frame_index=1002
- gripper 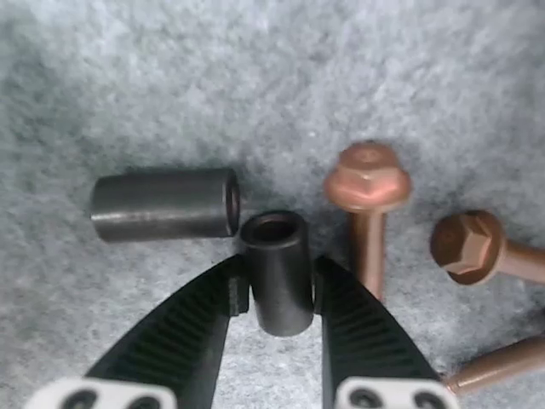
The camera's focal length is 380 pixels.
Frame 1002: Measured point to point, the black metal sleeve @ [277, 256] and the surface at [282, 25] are 0.05 metres apart.
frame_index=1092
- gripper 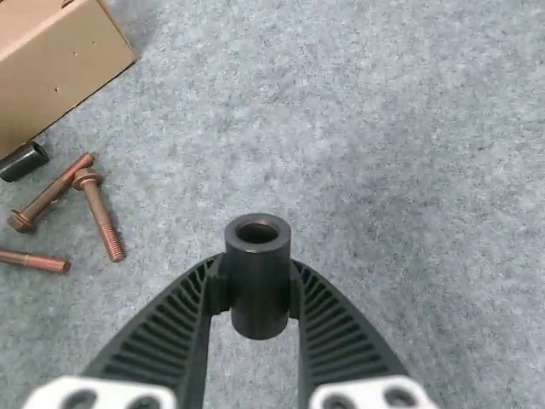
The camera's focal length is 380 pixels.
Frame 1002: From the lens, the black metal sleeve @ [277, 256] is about 0.09 metres away.
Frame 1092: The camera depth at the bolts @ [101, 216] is 0.27 metres.
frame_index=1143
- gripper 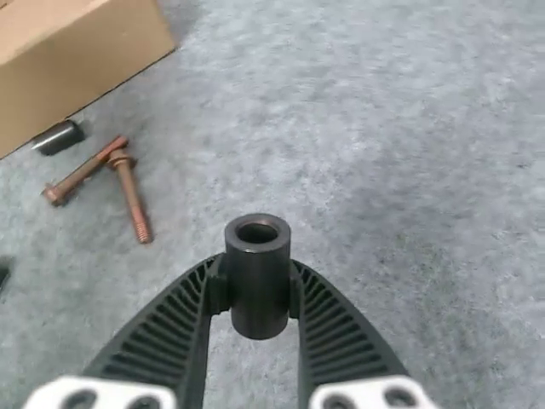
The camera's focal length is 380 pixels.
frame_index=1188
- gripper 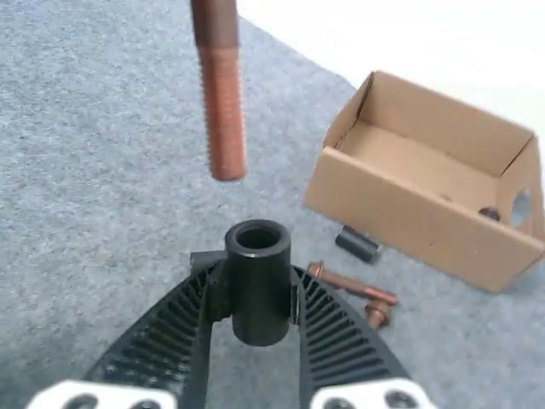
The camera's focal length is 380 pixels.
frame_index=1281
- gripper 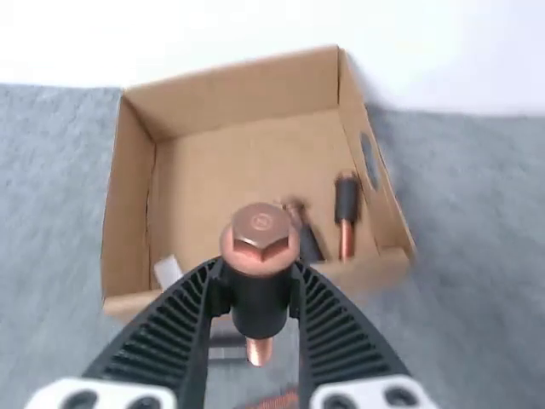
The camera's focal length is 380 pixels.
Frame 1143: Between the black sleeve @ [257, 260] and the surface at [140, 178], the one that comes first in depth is the black sleeve @ [257, 260].
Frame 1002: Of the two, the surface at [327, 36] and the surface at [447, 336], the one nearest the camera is the surface at [327, 36].
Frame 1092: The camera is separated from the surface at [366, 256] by 0.25 metres.
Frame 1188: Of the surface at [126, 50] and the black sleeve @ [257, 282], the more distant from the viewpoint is the surface at [126, 50].
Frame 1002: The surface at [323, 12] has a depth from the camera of 0.08 metres.
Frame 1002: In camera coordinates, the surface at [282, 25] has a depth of 0.09 metres.
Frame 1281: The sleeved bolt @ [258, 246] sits 0.10 metres from the camera.
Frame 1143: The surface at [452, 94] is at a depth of 0.28 metres.
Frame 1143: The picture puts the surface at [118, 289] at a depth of 0.26 metres.
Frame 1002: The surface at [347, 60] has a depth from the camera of 0.09 metres.
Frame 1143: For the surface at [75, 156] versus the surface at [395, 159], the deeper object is the surface at [75, 156].
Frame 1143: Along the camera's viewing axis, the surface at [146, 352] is 0.08 metres out.
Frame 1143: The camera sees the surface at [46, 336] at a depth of 0.26 metres.
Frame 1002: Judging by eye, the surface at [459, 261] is 0.10 metres from the camera.
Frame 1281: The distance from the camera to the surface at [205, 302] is 0.10 metres.
